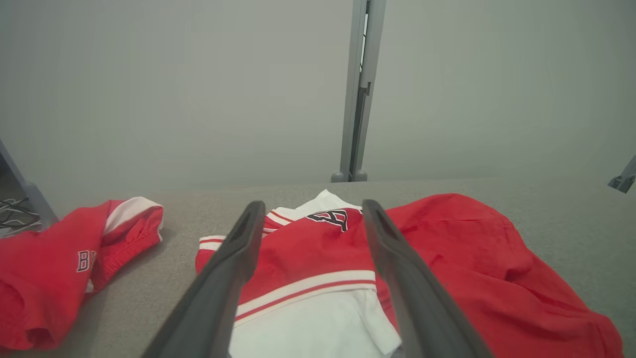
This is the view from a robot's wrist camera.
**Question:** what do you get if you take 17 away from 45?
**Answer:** 45 minus 17 is 28.

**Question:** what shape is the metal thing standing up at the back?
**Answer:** it's a long, thin, straight upright post.

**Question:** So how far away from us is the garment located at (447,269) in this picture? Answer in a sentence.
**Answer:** The garment located at (447,269) appears at a camera distance of 25.7cm.

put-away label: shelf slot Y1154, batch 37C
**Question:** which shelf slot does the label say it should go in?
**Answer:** it should go in shelf slot Y1154.

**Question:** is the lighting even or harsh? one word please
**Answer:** even

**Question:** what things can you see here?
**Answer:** red and white clothes, gripper fingers, a metal post, a plain wall

